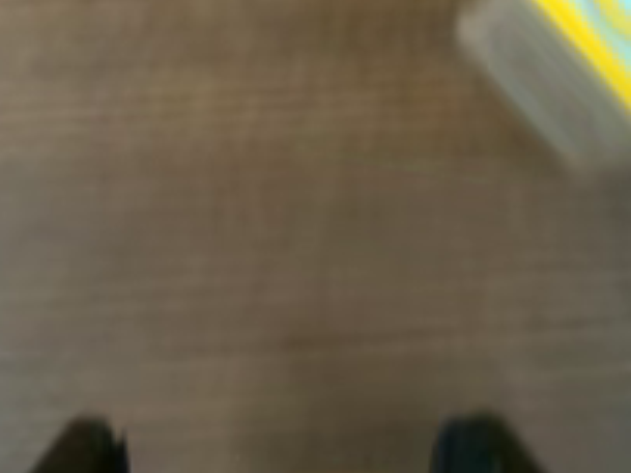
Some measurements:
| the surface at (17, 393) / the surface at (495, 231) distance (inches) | 3 |
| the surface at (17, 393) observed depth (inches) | 6 |
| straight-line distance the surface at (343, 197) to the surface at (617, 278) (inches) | 2 |
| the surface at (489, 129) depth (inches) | 6 |
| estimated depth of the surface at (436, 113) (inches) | 6 |
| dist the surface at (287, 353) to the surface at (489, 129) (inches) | 2 |
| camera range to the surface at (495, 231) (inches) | 6 |
